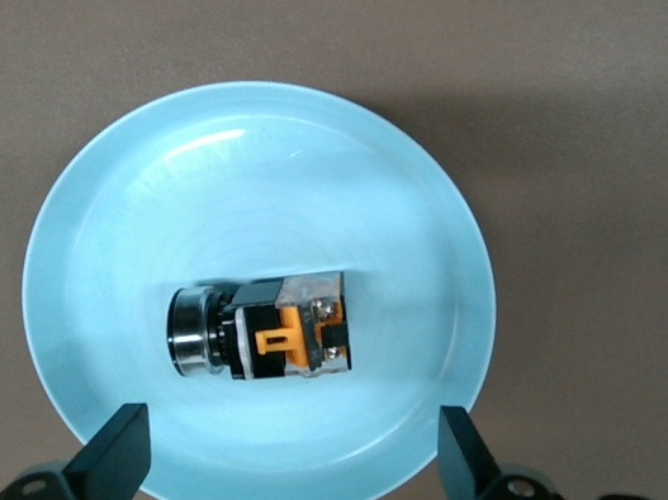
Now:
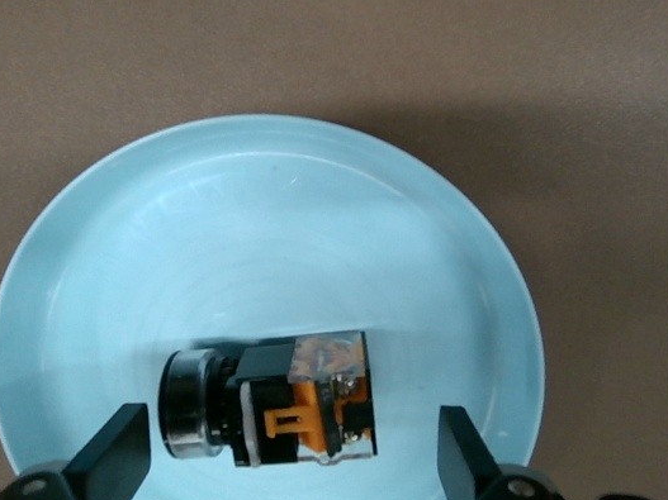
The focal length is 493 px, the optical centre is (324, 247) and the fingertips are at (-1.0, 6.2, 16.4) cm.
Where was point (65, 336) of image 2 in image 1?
[85, 279]
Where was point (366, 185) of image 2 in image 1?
[346, 144]
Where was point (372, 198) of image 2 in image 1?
[351, 156]
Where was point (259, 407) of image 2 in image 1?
[252, 329]
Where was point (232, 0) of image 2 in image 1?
out of view
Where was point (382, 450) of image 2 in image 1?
[355, 365]
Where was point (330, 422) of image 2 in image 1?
[311, 341]
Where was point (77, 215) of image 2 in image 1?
[94, 173]
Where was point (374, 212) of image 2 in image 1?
[353, 168]
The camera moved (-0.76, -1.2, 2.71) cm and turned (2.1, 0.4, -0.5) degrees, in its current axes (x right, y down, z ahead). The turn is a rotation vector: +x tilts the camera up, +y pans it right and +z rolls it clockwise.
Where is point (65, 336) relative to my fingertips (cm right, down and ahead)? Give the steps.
Same point in image 1: (85, 279)
Lens distortion: small
Without the rotation = (85, 279) rotated by (-2.1, -0.4, 0.5) degrees = (80, 295)
Shift in y = 295 - 336 = -41 px
Pixels from centre = 295 - 247 = 48 px
Depth = (focal length · move down - pixels from centre · move ahead) / shift = (493 · (-1.2) - 48 · 2.71) / (-41) = (-591.6 - 130.08) / (-41) = -721.68 / (-41) = 17.6 cm
Right of the camera ≈ -9.4 cm
Down from the camera ≈ 3.2 cm
From the fingertips = (right, down, depth) - fingertips = (-9.4, 3.2, 17.6) - (-1.0, 6.2, 16.4) = (-8.4, -3.0, 1.2) cm
Between the fingers? no
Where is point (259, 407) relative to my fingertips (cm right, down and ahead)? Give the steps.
Same point in image 1: (252, 329)
Lens distortion: small
Without the rotation = (252, 329) rotated by (-2.1, -0.4, 0.5) degrees = (247, 347)
Shift in y = 347 - 407 = -60 px
Pixels from centre = 347 - 247 = 100 px
Depth = (focal length · move down - pixels from centre · move ahead) / shift = (493 · (-1.2) - 100 · 2.71) / (-60) = (-591.6 - 271) / (-60) = -862.6 / (-60) = 14.4 cm
Right of the camera = (x - centre x) · depth / focal length = (259 - 324) · 14.4 / 493 = -1.9 cm
Down from the camera = (y - centre y) · depth / focal length = (407 - 247) · 14.4 / 493 = 4.7 cm
From the fingertips = (right, down, depth) - fingertips = (-1.9, 4.7, 14.4) - (-1.0, 6.2, 16.4) = (-0.9, -1.5, -2.0) cm
Between the fingers? maybe
